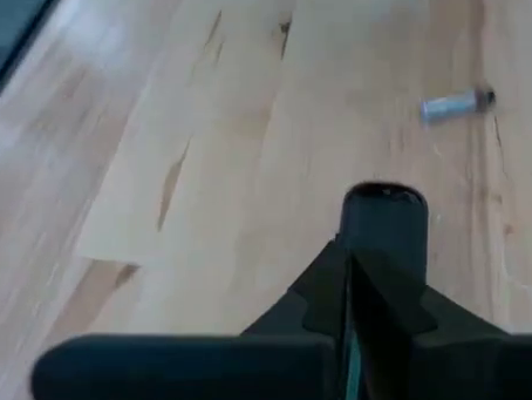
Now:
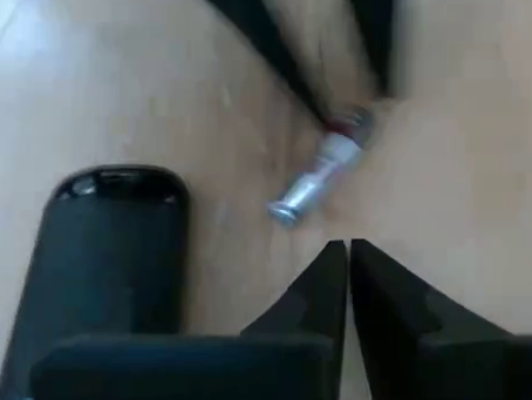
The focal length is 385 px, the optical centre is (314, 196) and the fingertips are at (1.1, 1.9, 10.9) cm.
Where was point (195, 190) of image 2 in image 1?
[428, 203]
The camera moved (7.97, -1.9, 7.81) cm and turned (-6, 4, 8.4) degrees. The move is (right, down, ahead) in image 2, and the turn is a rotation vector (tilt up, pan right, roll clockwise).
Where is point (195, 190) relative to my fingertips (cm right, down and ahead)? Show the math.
Same point in image 1: (428, 203)
Lens distortion: small
Corrected for the turn = (428, 203) rotated by (6, -4, -8.4) degrees = (397, 148)
Parallax in x = 397 - 195 = 202 px
Pixels from centre = 397 - 314 = 83 px
Depth = (focal length × move right - pixels from centre × move ahead) / parallax = (385 × 7.97 - 83 × 7.81) / 202 = (3068.45 - 648.23) / 202 = 2420.22 / 202 = 12.0 cm
Right of the camera = (x - centre x) × depth / focal length = (195 - 314) × 12.0 / 385 = -3.7 cm
Down from the camera = (y - centre y) × depth / focal length = (190 - 196) × 12.0 / 385 = -0.2 cm
Offset = (right, down, depth) - fingertips = (-3.7, -0.2, 12.0) - (1.1, 1.9, 10.9) = (-4.8, -2.1, 1.1) cm
Would closing now pinch that exact spot? no
